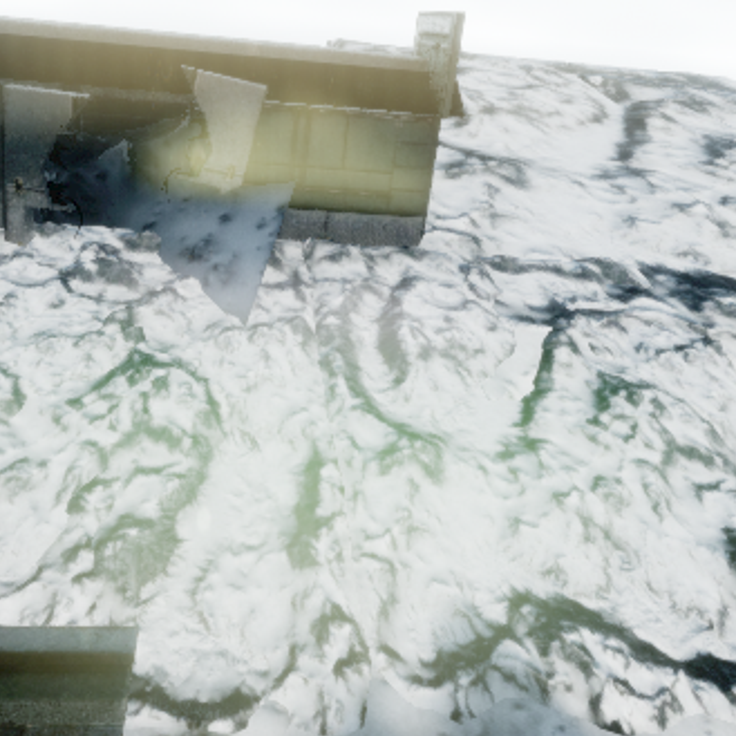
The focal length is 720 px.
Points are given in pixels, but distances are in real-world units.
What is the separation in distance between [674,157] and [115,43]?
15210 millimetres

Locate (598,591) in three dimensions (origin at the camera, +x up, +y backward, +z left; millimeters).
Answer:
(-2120, -7931, -2242)

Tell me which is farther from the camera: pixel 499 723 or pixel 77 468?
pixel 77 468

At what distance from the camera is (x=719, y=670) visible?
291 inches

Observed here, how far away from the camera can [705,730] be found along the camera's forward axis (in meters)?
6.91

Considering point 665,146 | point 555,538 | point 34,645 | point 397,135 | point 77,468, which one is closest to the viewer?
point 34,645

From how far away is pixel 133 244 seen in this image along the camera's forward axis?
11690 millimetres

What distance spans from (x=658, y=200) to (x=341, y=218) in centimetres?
837

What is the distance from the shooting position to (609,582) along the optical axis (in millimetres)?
8056

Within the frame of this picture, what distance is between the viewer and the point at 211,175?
11915mm

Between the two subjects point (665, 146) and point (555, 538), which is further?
point (665, 146)

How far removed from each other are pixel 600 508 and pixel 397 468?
7.48ft

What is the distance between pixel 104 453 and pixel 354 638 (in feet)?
10.7

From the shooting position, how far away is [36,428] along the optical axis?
810 centimetres

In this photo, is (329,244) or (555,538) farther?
(329,244)

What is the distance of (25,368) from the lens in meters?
8.77

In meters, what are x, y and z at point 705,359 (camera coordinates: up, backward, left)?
(0.25, -11.47, -5.02)

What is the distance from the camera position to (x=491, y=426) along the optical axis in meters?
9.70

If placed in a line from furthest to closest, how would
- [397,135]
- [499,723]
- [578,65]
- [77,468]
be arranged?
[578,65], [397,135], [77,468], [499,723]

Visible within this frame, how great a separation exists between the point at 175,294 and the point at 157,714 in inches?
239

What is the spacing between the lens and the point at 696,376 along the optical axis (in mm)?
11119

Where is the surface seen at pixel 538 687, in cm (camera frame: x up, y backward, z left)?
(-262, -690, -140)

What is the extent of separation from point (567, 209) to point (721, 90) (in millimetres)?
17488
